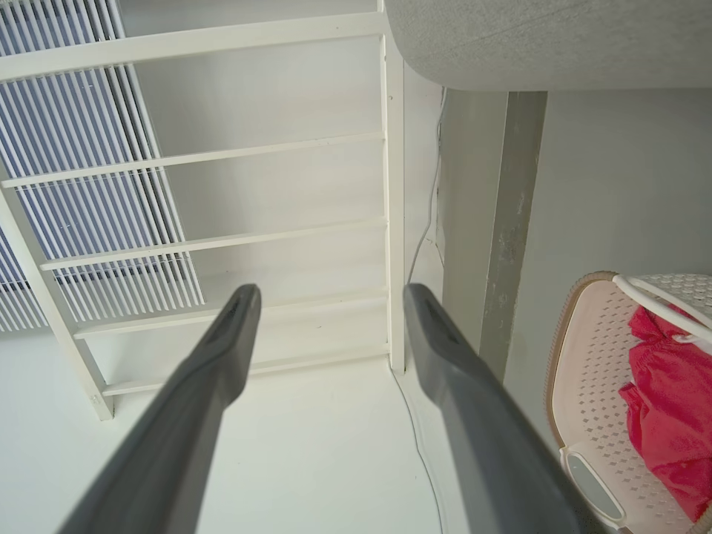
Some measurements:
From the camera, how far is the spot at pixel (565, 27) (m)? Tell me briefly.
Maybe 0.201 m.
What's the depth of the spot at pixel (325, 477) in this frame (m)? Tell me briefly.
Roughly 0.971 m from the viewpoint.
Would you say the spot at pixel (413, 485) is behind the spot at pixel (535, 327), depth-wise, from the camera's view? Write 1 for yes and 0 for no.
1
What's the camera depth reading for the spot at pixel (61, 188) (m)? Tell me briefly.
Approximately 0.751 m.
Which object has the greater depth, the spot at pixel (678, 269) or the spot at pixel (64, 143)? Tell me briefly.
Probably the spot at pixel (64, 143).
